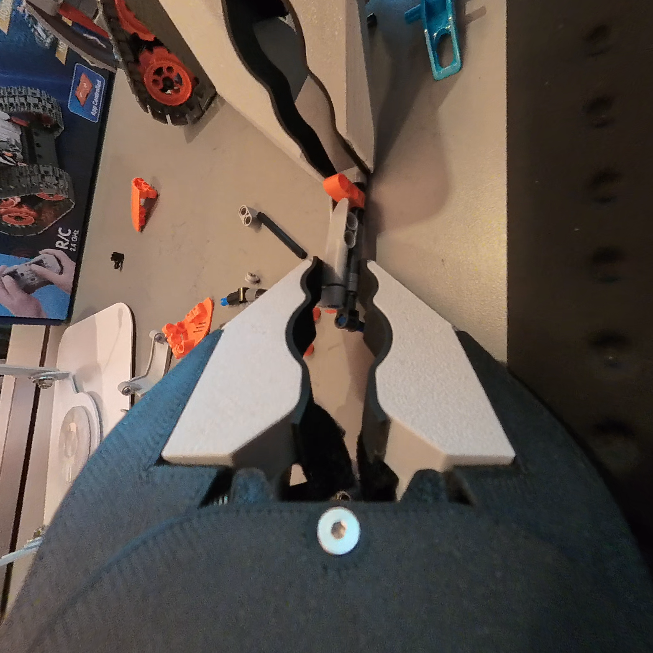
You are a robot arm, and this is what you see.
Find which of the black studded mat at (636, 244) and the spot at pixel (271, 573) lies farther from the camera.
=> The black studded mat at (636, 244) sits farther back.
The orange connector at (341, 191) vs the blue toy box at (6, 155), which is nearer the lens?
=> I'd say the orange connector.
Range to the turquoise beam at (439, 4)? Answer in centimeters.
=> Somewhere near 12.1 centimeters.
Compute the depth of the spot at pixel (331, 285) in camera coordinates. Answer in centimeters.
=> Depth: 13.4 centimeters.
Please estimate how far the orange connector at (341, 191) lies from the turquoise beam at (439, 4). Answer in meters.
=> Best guess: 0.083 meters.
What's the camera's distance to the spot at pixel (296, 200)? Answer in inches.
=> It's roughly 7.2 inches from the lens.
